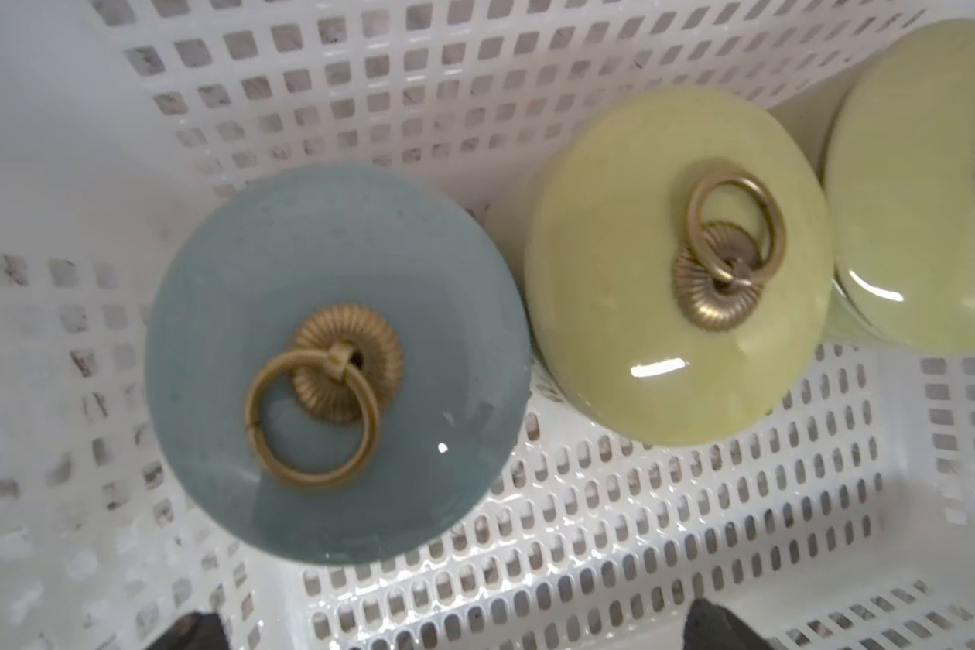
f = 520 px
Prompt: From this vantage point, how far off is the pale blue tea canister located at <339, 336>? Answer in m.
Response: ~0.096 m

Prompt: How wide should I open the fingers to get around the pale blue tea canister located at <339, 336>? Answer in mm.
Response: ~73 mm

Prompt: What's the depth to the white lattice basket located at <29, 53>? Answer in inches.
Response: ~3.9 in

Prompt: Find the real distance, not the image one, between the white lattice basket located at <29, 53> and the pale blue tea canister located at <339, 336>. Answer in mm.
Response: ~78 mm

